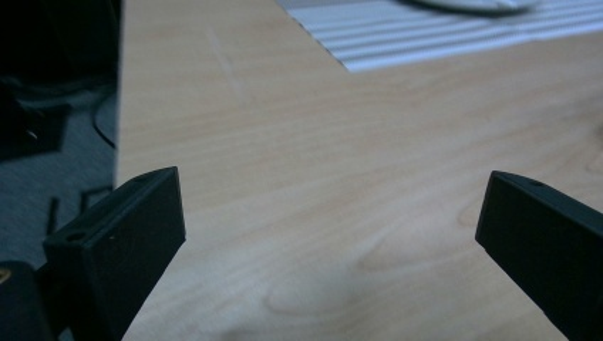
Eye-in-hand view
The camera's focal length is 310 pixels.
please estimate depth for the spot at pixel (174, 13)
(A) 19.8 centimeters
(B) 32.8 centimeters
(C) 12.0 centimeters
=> (B)
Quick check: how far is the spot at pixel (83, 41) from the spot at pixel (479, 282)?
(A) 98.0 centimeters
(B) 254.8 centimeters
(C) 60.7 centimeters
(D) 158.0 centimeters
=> (D)
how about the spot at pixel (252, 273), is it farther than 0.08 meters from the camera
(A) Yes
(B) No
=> (A)
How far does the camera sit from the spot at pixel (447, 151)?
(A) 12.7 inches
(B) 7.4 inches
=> (B)
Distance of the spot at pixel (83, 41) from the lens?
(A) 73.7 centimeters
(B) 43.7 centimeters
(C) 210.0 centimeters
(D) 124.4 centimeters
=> (D)
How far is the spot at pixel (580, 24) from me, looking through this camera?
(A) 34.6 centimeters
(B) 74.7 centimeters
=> (A)
